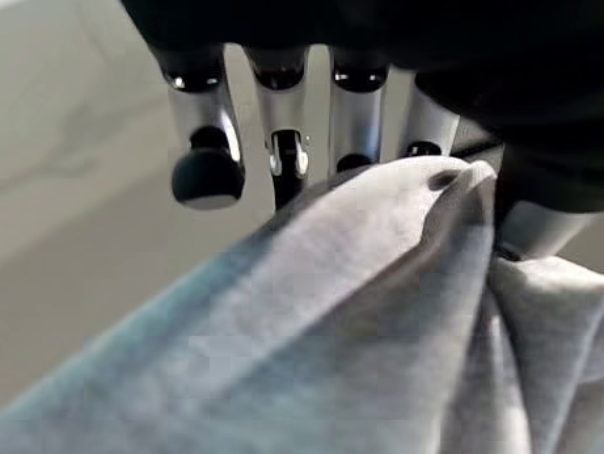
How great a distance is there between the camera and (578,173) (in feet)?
0.200

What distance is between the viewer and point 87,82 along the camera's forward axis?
54.8cm

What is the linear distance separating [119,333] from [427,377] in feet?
0.164

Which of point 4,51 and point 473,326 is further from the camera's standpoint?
point 4,51

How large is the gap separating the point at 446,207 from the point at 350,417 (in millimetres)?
47

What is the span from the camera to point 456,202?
0.084m

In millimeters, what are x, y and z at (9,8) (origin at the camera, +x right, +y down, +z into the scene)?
(-292, -219, 462)

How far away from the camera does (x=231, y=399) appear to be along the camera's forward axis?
6.2cm

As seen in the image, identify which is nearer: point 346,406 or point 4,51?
point 346,406

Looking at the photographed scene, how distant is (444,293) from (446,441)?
0.025 metres

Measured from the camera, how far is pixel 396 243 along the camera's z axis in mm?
83

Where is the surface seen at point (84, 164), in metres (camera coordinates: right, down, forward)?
(-0.296, -0.084, 0.608)

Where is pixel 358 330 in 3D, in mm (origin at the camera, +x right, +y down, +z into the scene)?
(10, 18, 70)

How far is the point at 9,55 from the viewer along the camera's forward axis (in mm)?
475

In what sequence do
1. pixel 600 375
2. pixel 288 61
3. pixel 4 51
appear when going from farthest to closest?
pixel 4 51 → pixel 288 61 → pixel 600 375

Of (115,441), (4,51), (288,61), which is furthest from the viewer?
(4,51)

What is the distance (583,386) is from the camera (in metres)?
0.077

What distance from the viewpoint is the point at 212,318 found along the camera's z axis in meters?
0.070

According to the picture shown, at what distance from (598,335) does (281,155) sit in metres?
0.100

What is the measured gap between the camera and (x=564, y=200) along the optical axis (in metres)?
0.066

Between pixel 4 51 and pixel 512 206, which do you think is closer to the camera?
pixel 512 206
